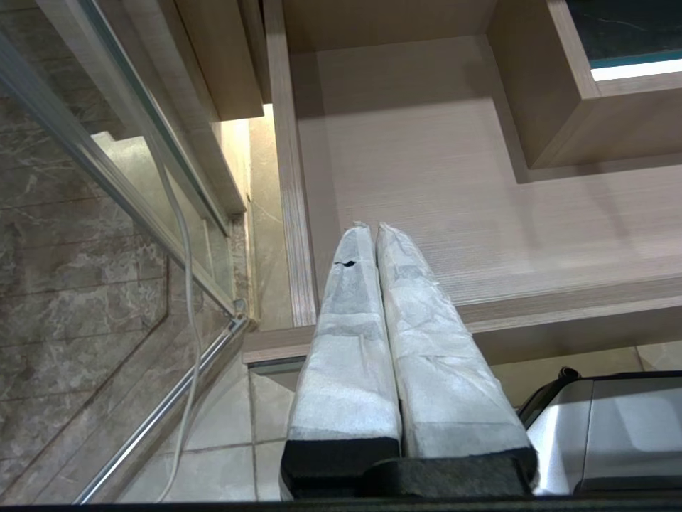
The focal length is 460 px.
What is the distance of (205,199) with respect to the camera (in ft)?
1.989

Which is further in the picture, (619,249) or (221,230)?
(221,230)

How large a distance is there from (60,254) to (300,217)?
55.2cm

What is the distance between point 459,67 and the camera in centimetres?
56.3

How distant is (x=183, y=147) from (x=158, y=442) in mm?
402

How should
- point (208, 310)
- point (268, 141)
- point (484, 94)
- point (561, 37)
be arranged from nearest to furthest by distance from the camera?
point (561, 37), point (484, 94), point (208, 310), point (268, 141)

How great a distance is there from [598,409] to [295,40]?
51.6 centimetres

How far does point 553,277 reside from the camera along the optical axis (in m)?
0.476

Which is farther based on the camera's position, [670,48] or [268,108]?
[268,108]

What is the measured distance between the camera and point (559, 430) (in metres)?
0.435

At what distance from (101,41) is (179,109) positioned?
0.153 meters

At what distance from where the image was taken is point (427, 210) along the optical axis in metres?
0.500

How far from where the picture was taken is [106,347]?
2.151 ft

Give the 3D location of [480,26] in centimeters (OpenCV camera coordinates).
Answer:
(16.9, -28.0, 56.5)

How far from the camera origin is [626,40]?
0.614 metres

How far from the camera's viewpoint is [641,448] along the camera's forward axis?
428 millimetres

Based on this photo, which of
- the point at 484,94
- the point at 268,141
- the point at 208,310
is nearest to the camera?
the point at 484,94

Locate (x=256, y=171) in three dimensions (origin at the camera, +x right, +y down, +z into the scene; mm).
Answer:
(-155, -149, 815)

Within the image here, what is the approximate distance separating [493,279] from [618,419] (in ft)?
0.574

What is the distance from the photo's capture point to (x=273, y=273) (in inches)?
29.06

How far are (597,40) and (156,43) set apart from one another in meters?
0.553

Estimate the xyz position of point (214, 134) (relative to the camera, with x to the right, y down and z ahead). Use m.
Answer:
(-0.156, -0.146, 0.551)

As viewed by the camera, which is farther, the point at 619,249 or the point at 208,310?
the point at 208,310
